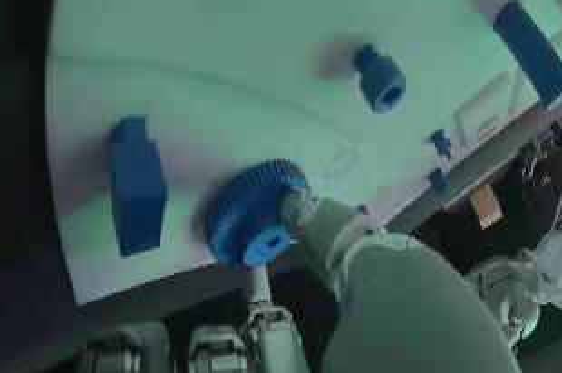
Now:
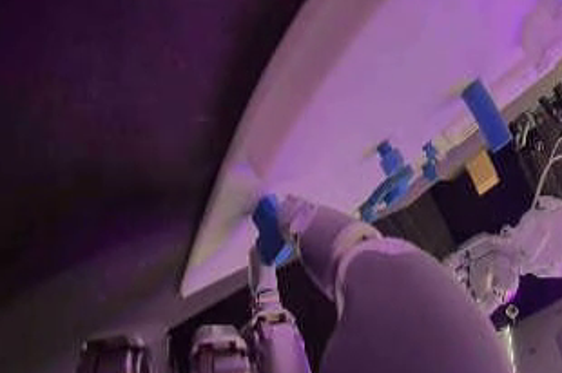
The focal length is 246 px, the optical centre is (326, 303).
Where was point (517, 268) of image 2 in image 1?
[537, 297]
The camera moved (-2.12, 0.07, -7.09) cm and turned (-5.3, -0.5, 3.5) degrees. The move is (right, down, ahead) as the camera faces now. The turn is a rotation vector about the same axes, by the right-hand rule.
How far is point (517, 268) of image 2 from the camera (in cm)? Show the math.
In image 1: (537, 297)
Lens distortion: too large to triangulate
Depth by eye ≈ 32.9 cm
